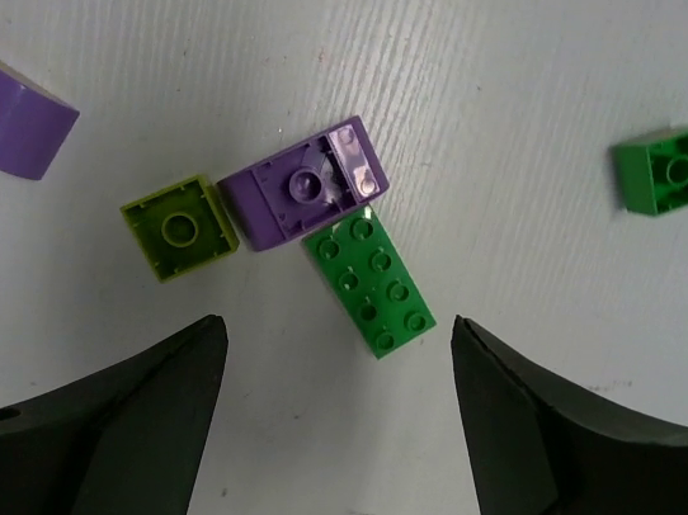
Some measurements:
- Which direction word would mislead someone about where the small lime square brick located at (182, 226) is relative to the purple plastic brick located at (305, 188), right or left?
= right
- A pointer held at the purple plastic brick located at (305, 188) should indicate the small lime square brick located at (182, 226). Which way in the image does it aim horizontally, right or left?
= left
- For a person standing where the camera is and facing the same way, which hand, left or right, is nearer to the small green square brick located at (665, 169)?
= right
